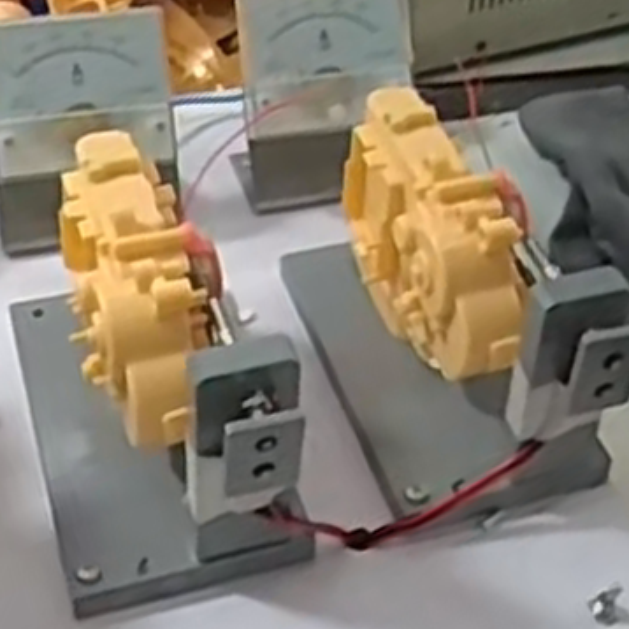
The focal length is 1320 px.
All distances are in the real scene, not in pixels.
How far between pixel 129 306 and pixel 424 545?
114 millimetres

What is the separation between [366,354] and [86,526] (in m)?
0.108

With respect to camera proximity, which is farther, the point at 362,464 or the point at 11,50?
the point at 11,50

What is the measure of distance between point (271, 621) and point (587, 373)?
0.110 m

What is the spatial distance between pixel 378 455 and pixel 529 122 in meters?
0.268

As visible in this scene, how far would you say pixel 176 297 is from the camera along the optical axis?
0.348m

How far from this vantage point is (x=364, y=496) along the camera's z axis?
40.7cm

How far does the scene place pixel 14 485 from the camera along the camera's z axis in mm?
399

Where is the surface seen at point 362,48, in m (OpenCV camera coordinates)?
(0.018, -0.100, 0.488)

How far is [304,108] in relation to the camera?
48.6 cm

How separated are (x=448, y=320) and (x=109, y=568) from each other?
0.383 ft

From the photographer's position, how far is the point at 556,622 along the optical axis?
376 mm

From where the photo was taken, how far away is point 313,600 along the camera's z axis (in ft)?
1.239

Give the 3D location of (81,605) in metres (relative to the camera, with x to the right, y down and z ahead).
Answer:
(-0.064, 0.079, 0.373)

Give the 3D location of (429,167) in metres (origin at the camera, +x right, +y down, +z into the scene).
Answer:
(0.034, -0.044, 0.392)

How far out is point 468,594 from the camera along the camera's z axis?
380 millimetres

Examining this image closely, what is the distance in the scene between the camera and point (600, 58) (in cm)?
75.3

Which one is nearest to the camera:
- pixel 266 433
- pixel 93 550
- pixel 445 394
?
pixel 266 433

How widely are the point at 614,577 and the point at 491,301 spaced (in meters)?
0.087

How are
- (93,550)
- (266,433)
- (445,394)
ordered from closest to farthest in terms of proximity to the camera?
(266,433) → (93,550) → (445,394)

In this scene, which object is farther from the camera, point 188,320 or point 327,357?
point 327,357

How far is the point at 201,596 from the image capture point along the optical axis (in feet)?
1.236
